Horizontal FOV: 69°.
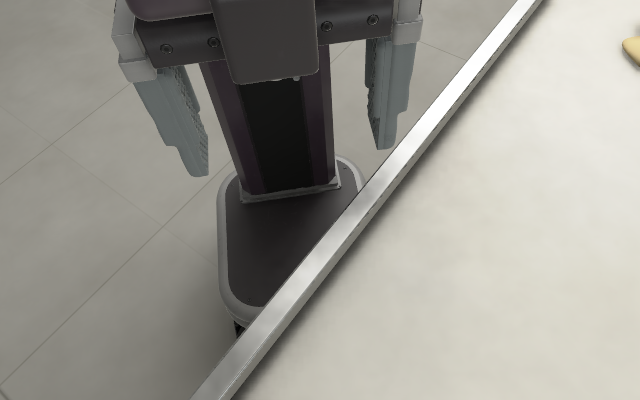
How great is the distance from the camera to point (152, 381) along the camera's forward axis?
4.002ft

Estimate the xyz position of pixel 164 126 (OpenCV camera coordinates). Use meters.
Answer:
(-0.074, -0.035, 0.222)

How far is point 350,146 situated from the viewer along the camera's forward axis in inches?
63.20

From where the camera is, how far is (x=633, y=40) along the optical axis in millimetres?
641

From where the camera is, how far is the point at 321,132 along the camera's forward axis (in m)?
1.034

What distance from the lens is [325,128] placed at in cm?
102.8

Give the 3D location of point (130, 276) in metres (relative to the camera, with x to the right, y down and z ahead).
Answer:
(-0.565, 0.228, 1.388)

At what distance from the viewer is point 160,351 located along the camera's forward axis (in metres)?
1.261

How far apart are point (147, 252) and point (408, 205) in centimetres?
110.7

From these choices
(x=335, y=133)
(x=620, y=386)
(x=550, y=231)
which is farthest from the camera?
(x=335, y=133)

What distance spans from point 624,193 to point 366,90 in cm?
129.8

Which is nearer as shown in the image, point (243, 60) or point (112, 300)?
point (243, 60)

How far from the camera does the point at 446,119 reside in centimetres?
58.1

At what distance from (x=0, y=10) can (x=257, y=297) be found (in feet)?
6.746

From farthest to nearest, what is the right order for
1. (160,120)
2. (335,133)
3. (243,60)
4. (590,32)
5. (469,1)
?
1. (469,1)
2. (335,133)
3. (590,32)
4. (160,120)
5. (243,60)

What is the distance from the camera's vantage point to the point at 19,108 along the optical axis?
180.4 centimetres

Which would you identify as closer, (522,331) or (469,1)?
(522,331)

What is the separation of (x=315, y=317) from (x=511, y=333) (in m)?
0.190

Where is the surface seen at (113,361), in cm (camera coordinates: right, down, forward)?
(-55.7, 43.6, 125.4)

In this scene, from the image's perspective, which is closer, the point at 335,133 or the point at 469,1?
the point at 335,133

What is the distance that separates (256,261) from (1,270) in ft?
2.891

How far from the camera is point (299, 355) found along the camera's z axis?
44.8 cm

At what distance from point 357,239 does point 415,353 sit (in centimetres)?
13.6
